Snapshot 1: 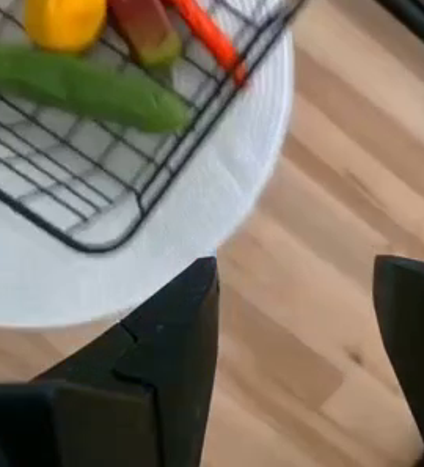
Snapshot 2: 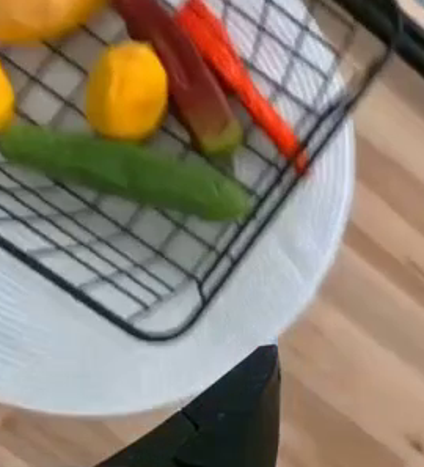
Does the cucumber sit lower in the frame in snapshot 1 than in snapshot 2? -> no
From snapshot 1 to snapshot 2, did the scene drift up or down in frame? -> down
